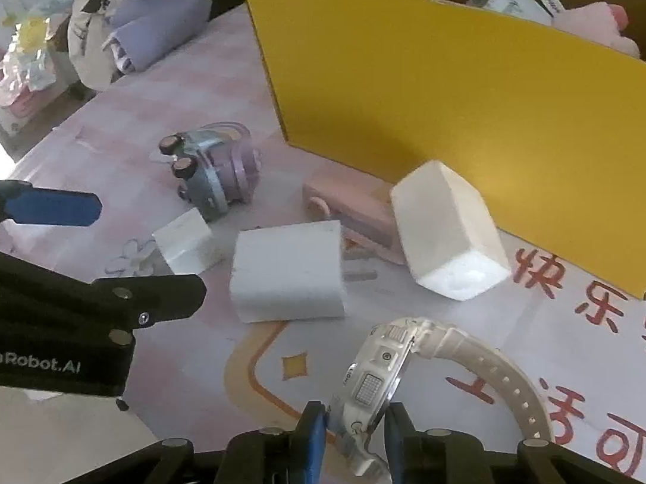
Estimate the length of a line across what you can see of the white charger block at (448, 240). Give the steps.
True span ≈ 6.3 cm
Opposite edges: (416, 169), (474, 295)
Span in the image = sqrt((474 - 416)^2 + (295 - 169)^2) = 139 px
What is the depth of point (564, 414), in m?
0.171
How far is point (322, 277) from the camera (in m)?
0.190
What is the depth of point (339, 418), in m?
0.129
